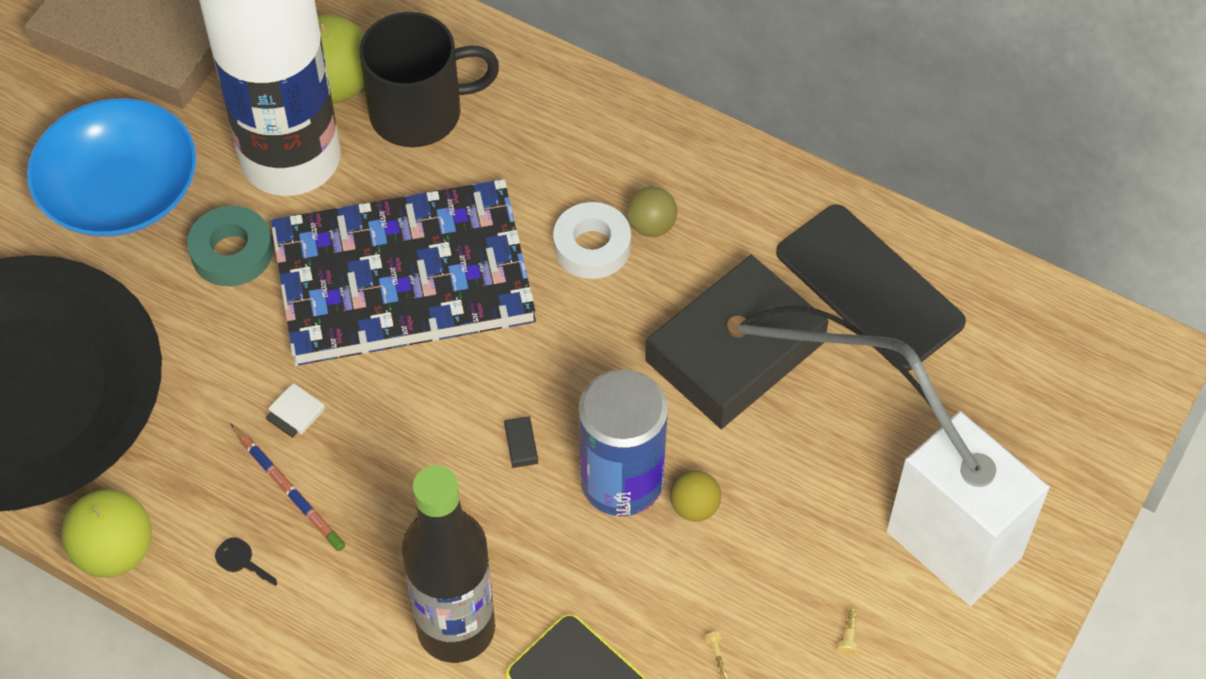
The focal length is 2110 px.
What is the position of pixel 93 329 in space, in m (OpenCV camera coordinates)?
(-0.418, -0.008, 1.730)

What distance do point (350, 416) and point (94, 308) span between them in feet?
0.77

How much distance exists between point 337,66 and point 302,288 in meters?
0.20

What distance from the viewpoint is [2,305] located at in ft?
5.71

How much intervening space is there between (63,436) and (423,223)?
1.123ft

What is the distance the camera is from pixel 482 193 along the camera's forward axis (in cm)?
179.0

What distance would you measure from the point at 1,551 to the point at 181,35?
2.609 ft

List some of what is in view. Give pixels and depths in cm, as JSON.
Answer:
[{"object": "ball", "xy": [652, 211], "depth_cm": 175.3}, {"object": "bottle", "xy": [448, 571], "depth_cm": 146.0}]

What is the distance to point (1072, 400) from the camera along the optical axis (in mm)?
1704

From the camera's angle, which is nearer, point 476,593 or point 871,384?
point 476,593

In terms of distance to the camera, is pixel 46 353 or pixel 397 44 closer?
pixel 46 353

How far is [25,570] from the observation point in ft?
7.80

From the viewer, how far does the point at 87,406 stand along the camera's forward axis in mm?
1696

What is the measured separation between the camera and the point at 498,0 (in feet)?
7.60

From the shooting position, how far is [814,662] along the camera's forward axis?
158.6 centimetres

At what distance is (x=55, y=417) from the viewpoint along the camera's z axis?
169.1cm

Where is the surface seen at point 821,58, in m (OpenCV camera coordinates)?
(0.217, -0.279, 2.099)

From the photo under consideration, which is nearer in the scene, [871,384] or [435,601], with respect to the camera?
[435,601]
